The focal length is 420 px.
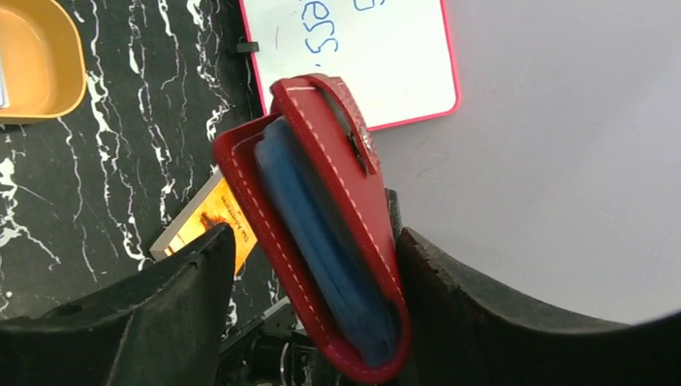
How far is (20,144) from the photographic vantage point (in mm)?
326

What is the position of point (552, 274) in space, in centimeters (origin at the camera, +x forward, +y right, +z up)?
(65.4, 32.2, -12.4)

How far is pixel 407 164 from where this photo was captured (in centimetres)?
70.6

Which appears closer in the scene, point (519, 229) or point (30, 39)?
point (30, 39)

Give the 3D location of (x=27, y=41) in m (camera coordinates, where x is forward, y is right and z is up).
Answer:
(0.327, -0.259, 0.126)

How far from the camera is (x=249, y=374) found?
54.5cm

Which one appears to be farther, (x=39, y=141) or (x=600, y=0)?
(x=600, y=0)

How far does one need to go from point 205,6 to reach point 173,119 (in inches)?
6.76

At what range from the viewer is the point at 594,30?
22.08 inches

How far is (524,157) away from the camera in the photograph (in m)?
0.631

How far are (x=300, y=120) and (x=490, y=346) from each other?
62 millimetres

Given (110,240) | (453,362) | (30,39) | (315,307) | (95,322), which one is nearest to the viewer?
(95,322)

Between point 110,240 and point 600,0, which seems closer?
point 110,240

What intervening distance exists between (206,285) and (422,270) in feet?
0.194

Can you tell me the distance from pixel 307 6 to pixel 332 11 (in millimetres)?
37

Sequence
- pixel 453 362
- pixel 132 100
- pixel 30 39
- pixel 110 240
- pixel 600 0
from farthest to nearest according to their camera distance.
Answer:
1. pixel 600 0
2. pixel 132 100
3. pixel 110 240
4. pixel 30 39
5. pixel 453 362

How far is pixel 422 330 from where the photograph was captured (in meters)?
0.112

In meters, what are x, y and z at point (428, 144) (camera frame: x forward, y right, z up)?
(0.684, 0.142, 0.078)

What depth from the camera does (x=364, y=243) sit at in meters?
0.104

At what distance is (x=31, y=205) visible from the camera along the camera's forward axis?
33.1cm

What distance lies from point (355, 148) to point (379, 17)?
0.538m

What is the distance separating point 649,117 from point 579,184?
4.66 inches

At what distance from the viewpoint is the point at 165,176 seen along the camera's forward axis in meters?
0.456
